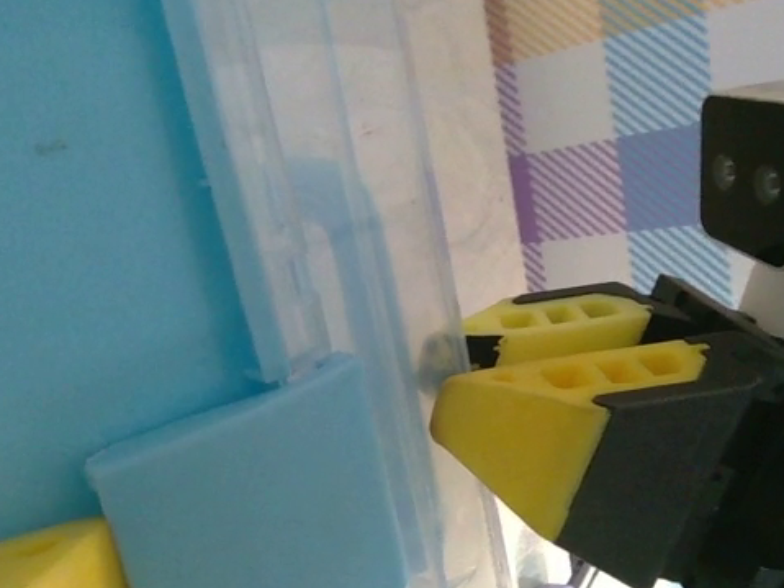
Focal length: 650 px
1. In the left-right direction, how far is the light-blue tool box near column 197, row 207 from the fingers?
Close to 46 millimetres to the left.
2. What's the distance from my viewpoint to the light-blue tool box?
About 108 millimetres from the camera.
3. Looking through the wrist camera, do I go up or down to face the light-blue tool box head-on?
Should be up.
